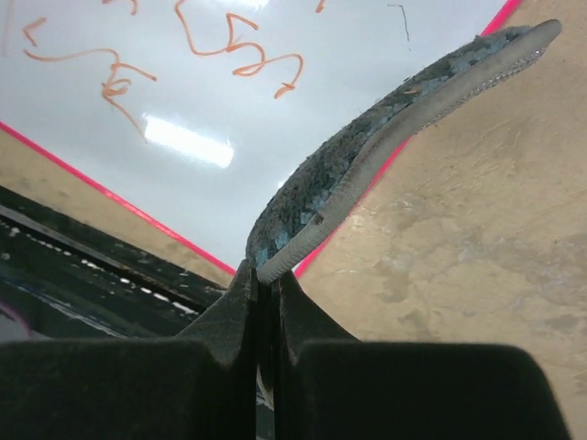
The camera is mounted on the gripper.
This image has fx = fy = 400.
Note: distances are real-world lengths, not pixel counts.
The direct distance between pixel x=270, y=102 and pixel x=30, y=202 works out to 22.8 cm.
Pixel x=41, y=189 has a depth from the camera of 31.9 cm.
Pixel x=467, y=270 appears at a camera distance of 29.2 cm.
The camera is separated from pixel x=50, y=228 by 33.5 cm.
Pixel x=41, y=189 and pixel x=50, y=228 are 3.7 cm apart.
